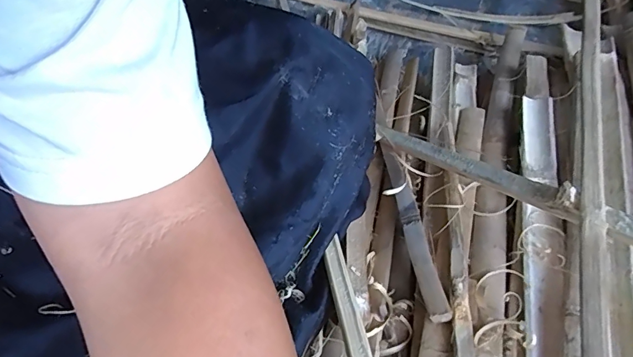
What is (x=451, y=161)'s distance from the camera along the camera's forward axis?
17.45 inches

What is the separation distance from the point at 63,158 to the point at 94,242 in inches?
1.56

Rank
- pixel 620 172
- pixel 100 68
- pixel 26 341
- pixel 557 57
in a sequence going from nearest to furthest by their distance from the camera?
pixel 100 68 < pixel 26 341 < pixel 620 172 < pixel 557 57

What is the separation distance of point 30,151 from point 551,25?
96.5cm

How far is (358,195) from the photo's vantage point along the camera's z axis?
0.422m

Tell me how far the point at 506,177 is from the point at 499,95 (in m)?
0.235

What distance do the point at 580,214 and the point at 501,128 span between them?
0.218 metres

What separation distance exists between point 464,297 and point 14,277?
1.122ft

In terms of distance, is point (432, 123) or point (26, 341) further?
point (432, 123)

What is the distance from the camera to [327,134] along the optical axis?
1.221 feet

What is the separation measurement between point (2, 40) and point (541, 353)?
0.363 metres

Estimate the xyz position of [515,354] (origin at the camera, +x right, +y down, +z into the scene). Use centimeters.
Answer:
(14.7, 13.0, 31.4)

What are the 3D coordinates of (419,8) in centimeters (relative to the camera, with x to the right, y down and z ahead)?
(22.3, -36.7, 92.3)

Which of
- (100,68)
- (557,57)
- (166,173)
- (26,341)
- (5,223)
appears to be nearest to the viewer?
(100,68)

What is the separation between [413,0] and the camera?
3.093 feet

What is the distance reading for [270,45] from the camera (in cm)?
36.3

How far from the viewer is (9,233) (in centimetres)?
33.1

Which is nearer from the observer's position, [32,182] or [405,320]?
[32,182]

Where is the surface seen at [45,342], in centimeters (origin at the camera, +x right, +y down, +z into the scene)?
(-18.3, 11.1, 28.9)

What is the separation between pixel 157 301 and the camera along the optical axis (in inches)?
6.79

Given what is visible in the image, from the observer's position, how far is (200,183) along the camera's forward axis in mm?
189

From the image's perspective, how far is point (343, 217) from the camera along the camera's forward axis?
0.410 m

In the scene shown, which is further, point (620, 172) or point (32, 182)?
point (620, 172)
